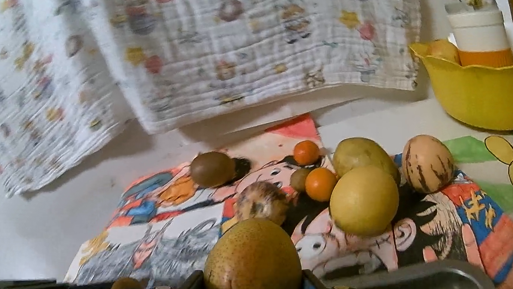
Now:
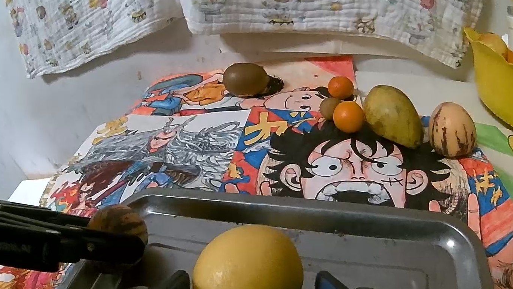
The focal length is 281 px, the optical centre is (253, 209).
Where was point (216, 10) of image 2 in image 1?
[166, 105]
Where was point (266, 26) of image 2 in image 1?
[219, 108]
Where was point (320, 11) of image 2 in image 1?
[266, 77]
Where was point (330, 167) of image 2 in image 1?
[314, 246]
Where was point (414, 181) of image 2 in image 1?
[402, 234]
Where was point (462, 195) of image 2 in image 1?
[454, 230]
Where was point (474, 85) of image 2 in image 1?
[435, 100]
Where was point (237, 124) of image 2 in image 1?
[213, 221]
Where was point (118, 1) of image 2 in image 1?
[74, 111]
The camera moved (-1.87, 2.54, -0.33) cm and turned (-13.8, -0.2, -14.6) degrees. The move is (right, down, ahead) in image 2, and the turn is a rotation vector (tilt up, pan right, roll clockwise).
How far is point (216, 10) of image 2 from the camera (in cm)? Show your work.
Match in image 1: (166, 105)
Lens distortion: too large to triangulate
Depth by eye ≈ 31.9 cm
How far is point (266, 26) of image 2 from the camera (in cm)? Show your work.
Match in image 1: (219, 108)
Lens distortion: too large to triangulate
Depth by eye ≈ 34.6 cm
